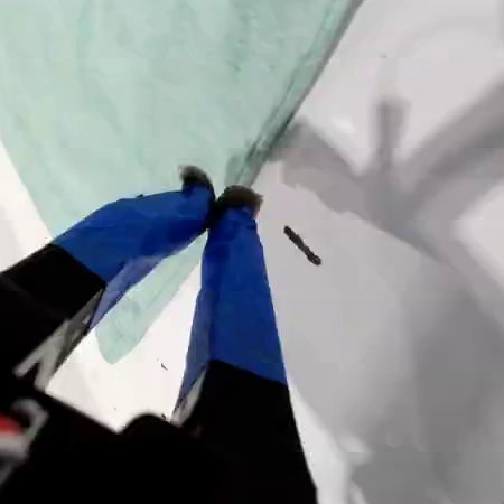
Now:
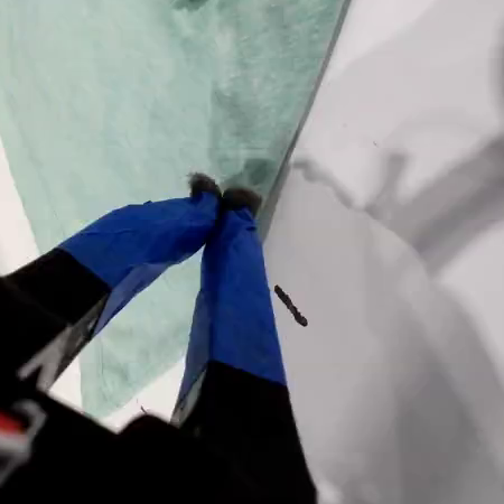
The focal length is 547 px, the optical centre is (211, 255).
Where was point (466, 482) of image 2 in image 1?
[501, 413]
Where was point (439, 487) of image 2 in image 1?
[472, 421]
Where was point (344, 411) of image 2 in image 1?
[365, 350]
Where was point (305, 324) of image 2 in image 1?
[318, 262]
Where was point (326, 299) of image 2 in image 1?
[336, 233]
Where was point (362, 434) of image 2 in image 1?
[385, 372]
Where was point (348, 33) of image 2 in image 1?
out of view
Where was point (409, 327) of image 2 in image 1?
[428, 253]
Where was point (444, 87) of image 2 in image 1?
out of view
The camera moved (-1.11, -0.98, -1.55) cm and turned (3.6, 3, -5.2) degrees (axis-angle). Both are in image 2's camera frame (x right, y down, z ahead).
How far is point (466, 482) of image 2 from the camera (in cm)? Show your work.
In image 1: (501, 413)
Lens distortion: small
Corrected for the turn = (501, 413) rotated by (-3.6, -3, 5.2) degrees = (454, 471)
Shift in x = 454 - 466 = -12 px
Pixels from centre = 454 - 211 = 243 px
Depth = (focal length · move right - pixels from centre · move ahead) / shift = (547 · (-1.11) - 243 · (-1.55)) / (-12) = (-607.17 - (-376.65)) / (-12) = -230.52 / (-12) = 19.2 cm
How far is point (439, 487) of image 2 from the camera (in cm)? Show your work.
In image 1: (472, 421)
Lens distortion: small
Corrected for the turn = (472, 421) rotated by (-3.6, -3, 5.2) degrees = (426, 477)
Shift in x = 426 - 439 = -13 px
Pixels from centre = 426 - 211 = 215 px
Depth = (focal length · move right - pixels from centre · move ahead) / shift = (547 · (-1.11) - 215 · (-1.55)) / (-13) = (-607.17 - (-333.25)) / (-13) = -273.92 / (-13) = 21.1 cm
